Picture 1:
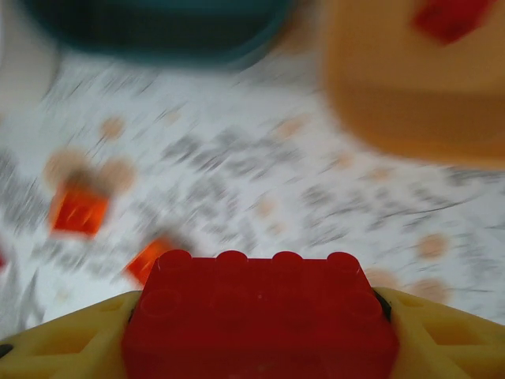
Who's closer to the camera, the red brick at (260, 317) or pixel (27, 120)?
red brick at (260, 317)
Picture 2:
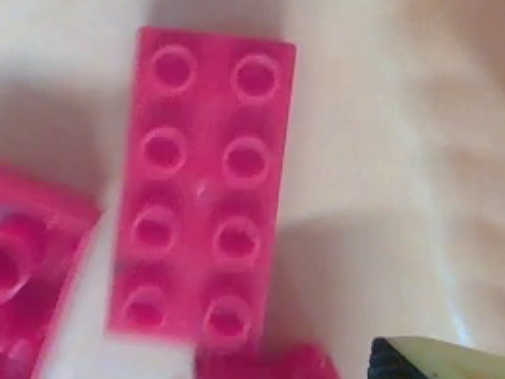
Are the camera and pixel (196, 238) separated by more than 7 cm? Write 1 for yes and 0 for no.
1
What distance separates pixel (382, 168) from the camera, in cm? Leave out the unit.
17.5
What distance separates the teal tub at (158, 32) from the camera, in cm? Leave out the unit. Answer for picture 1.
22.8
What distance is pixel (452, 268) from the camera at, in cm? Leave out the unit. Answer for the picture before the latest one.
22.9
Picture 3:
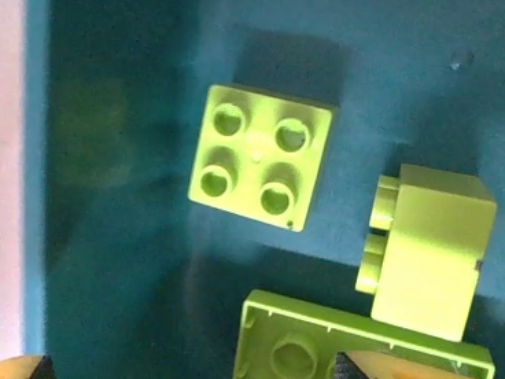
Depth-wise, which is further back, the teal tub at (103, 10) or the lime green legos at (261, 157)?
lime green legos
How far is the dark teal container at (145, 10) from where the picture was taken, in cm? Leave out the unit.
12.5
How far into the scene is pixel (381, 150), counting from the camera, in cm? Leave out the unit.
14.7
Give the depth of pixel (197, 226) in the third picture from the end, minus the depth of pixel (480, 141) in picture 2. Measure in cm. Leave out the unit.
7.7
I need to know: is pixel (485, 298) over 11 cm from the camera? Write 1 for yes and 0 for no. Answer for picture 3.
1
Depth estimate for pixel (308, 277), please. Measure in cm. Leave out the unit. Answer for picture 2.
17.8
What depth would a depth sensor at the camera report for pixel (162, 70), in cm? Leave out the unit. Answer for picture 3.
13.7
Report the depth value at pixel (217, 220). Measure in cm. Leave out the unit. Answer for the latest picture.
15.9
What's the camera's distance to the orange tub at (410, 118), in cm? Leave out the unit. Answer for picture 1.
21.9
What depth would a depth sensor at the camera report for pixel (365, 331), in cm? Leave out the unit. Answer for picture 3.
14.4
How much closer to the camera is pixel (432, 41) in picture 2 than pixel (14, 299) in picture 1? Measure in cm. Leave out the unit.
9.4
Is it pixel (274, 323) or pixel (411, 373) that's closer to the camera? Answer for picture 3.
pixel (411, 373)
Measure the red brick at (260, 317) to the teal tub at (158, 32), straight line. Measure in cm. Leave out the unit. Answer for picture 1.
22.6
